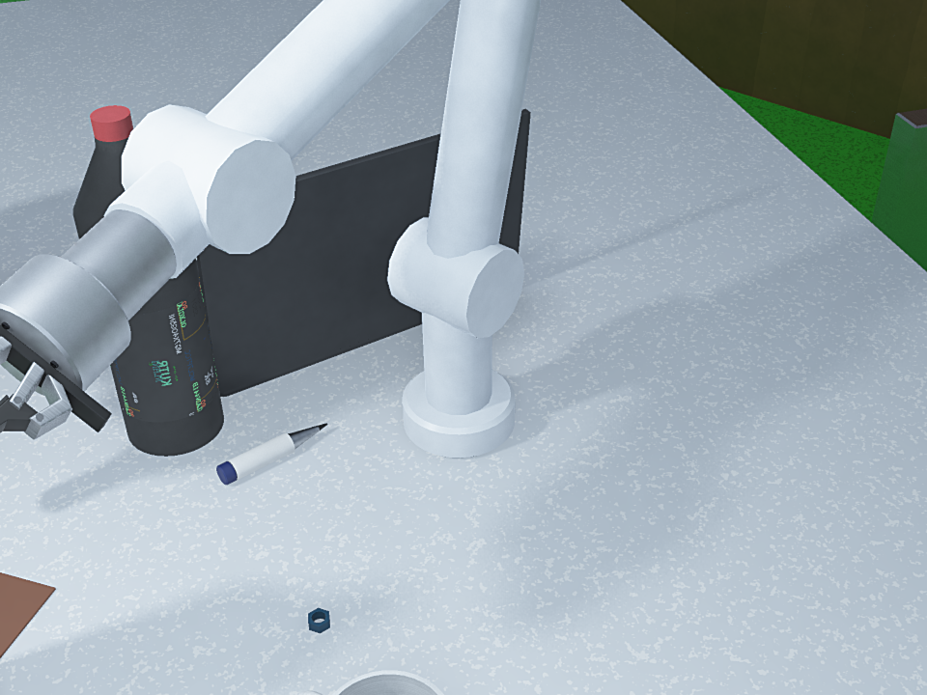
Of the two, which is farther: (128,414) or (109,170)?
(128,414)

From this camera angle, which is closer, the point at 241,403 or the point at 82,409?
the point at 82,409

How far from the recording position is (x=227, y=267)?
100.8cm

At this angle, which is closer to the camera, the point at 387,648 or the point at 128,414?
the point at 387,648

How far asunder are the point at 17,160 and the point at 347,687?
1.028 meters

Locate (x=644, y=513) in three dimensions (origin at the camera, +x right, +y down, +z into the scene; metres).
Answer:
(0.152, 0.139, 0.971)

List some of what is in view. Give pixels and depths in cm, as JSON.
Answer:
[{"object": "nut", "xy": [316, 616], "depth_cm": 88.2}]

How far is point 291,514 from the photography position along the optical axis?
975 millimetres

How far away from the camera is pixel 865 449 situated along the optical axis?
103.1 centimetres

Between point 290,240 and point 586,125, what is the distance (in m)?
0.647

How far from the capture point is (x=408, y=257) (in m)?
0.950

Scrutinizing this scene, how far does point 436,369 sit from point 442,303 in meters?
0.083

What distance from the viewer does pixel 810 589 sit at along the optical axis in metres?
0.902

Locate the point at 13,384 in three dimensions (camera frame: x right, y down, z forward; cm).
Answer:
(-43.5, 3.6, 112.1)

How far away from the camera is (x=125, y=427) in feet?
3.504

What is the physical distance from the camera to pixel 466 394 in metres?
1.008

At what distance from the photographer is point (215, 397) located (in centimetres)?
104.1

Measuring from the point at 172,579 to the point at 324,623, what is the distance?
13.7 cm
